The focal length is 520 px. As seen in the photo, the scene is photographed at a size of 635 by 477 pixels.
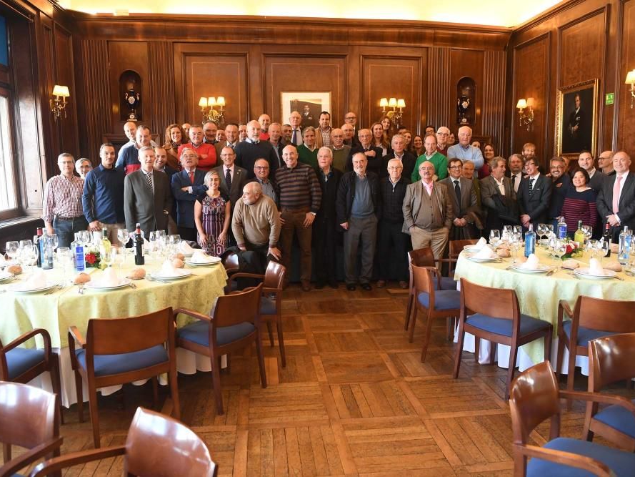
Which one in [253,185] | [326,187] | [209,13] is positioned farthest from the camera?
[209,13]

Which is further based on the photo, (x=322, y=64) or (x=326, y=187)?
(x=322, y=64)

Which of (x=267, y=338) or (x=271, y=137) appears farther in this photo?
(x=271, y=137)

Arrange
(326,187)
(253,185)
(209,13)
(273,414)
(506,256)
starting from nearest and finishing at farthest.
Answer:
1. (273,414)
2. (506,256)
3. (253,185)
4. (326,187)
5. (209,13)

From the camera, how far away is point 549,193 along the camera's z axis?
6.39 metres

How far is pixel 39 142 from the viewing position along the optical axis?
24.7 feet

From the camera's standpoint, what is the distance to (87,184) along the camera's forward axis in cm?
570

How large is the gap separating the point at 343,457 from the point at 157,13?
873 cm

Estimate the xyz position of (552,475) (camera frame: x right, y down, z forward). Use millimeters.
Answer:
(862, 869, 1894)

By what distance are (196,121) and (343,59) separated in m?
2.96

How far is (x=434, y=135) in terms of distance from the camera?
23.8ft

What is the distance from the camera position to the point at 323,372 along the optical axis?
410 cm

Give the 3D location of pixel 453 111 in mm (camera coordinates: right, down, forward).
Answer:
(2632, -2438, 9991)

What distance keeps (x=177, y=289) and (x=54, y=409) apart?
1.82 m

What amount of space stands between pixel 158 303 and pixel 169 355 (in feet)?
1.51

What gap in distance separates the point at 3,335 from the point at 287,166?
12.7 feet

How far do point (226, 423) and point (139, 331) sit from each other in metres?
0.89

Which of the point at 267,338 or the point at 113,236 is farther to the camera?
the point at 113,236

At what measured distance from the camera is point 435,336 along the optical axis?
4.92 m

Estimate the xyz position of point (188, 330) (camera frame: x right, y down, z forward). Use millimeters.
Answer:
(-875, 624, 3538)

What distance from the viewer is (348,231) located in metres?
6.59

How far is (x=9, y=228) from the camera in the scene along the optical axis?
6598mm

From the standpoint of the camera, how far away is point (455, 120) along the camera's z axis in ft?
32.9
